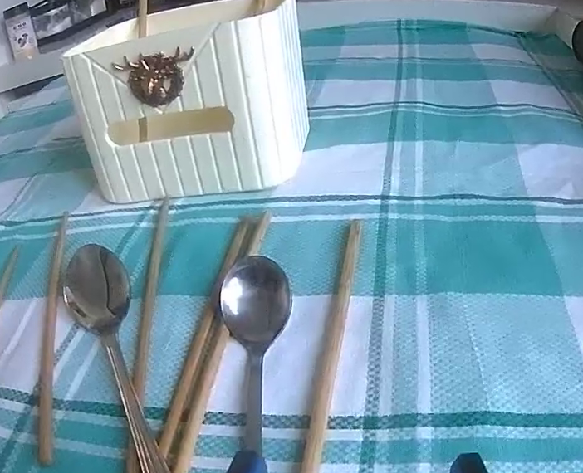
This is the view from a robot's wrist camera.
Input: In this image, which is closer: the spot at (503, 365) or the spot at (571, 4)? Answer in a sentence.
Output: It's the spot at (503, 365).
Input: In three-dimensional space, how far apart are the spot at (503, 365) and the spot at (179, 427)? Round it. Tell me briefly.
Output: Roughly 0.15 m in a straight line.
Input: So how far is the spot at (28, 70) from the spot at (308, 163)? Round it. Answer in a sentence.
Output: It comes to 0.76 m.
Input: Measure the spot at (571, 4) to the spot at (556, 159), straight line. Round it. Answer in a sentence.
Output: I'd say 0.54 m.
